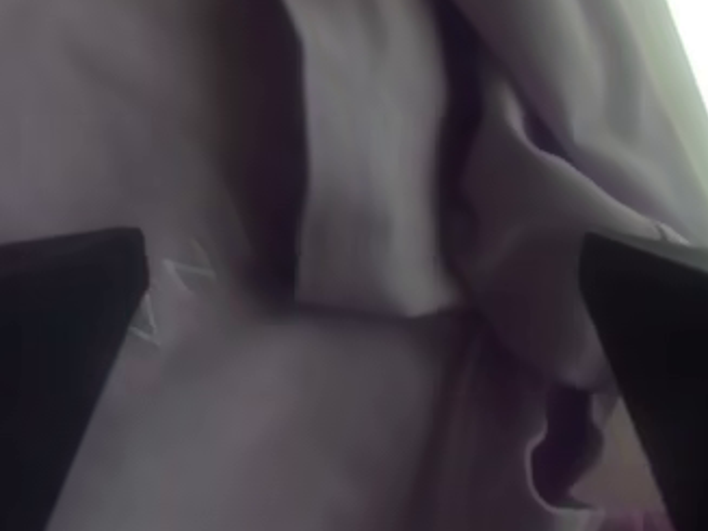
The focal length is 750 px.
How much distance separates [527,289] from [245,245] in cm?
7.0

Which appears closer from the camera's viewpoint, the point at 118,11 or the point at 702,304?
the point at 702,304

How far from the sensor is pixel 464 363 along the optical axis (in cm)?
19.2

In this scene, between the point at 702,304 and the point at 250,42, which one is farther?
the point at 250,42

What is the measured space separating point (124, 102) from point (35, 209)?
1.13 inches

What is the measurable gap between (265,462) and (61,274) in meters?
0.077

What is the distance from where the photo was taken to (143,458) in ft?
0.435

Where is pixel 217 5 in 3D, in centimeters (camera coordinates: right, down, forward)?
(-3.0, -5.5, 15.1)

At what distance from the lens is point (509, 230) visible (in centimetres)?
17.3

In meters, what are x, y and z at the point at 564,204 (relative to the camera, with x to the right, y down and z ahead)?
(0.048, -0.013, 0.167)

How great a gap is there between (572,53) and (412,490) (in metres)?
0.116

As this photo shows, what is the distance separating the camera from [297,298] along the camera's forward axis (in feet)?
0.513

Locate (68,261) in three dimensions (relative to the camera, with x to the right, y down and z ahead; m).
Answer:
(-0.035, 0.001, 0.088)

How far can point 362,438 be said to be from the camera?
17.1 cm

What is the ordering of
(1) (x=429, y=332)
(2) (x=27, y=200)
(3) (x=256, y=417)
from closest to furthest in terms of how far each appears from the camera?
(2) (x=27, y=200), (3) (x=256, y=417), (1) (x=429, y=332)

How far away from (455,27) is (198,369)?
0.328 ft

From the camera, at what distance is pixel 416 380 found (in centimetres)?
18.3

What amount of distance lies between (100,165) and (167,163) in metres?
0.014

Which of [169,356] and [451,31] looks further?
[451,31]

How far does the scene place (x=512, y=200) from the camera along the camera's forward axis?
0.170 metres

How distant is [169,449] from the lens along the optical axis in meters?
0.136

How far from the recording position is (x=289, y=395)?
15.7 centimetres

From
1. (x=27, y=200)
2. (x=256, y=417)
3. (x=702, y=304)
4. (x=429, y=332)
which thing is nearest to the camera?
(x=702, y=304)
